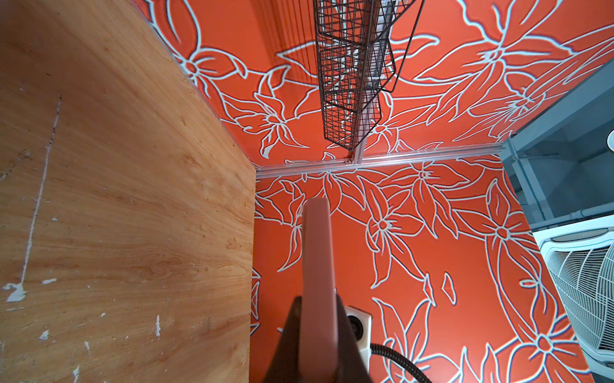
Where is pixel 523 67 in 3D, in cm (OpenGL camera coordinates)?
(49.3, 25.5, -50.1)

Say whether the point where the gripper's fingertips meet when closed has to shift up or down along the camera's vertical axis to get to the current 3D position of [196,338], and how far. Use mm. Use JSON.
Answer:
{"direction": "down", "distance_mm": 212}

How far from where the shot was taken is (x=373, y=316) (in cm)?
68.0

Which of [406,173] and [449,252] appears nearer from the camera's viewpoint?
[449,252]

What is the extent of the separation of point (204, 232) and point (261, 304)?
1.328ft

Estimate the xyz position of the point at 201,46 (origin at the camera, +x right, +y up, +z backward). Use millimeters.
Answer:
(-214, 250, -415)

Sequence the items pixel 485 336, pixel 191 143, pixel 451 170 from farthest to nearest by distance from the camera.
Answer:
pixel 451 170 → pixel 485 336 → pixel 191 143

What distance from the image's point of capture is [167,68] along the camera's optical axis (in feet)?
1.240

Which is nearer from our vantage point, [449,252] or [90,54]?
[90,54]

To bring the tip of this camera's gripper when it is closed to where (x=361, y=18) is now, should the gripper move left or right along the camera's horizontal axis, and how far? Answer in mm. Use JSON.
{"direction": "right", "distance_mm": 86}

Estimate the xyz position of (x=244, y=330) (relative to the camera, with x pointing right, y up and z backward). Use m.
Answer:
(-0.185, -0.374, -0.587)

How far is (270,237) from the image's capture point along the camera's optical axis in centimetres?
80.1

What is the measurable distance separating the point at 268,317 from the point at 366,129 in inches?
25.42

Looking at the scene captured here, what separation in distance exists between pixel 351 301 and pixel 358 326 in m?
0.540

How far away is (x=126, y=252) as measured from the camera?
27.3cm

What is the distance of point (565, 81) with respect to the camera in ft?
1.792

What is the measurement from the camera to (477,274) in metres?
0.689

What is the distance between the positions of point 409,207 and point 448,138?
0.265 meters

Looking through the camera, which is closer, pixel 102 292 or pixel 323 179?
pixel 102 292

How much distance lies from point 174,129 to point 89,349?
298 mm

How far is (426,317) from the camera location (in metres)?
0.663

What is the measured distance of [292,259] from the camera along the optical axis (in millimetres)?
765

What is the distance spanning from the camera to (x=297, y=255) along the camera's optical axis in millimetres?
769

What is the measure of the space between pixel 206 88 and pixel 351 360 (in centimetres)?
57.1

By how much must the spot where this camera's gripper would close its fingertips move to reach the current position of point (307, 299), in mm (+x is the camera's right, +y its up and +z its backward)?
(-1, 17, 26)

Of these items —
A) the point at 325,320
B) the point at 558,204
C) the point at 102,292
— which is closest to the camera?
the point at 325,320

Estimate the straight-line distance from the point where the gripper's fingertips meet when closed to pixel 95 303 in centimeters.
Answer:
28.3
